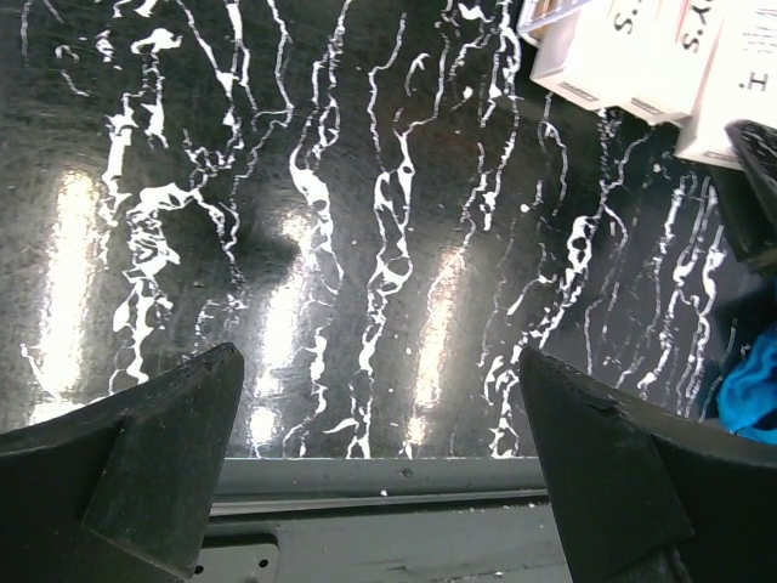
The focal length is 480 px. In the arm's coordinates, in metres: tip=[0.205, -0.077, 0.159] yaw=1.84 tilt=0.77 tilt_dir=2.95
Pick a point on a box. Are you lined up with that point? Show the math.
Box: at (584, 61)
Where the gripper would land if lowered vertically: (285, 282)
Gap right in the image ≈ 0.171 m
Gap up in the image ≈ 0.133 m
Image right, in the arm's axes = (cos(yaw), sin(yaw)) = (cos(1.84), sin(1.84)) = (-0.266, 0.964)
Image up, in the arm's axes = (-sin(yaw), cos(yaw)) = (-0.964, -0.266)
Move = gap right × image right + gap up × image up = 0.171 × (-0.266, 0.964) + 0.133 × (-0.964, -0.266) = (-0.174, 0.129) m
Goal = tip + move = (0.205, -0.077) + (-0.174, 0.129) = (0.031, 0.052) m
Length of the move = √((-0.174)² + 0.129²) = 0.217 m
Lined up (within 0.02 m)? 0.217 ≥ 0.02, so no
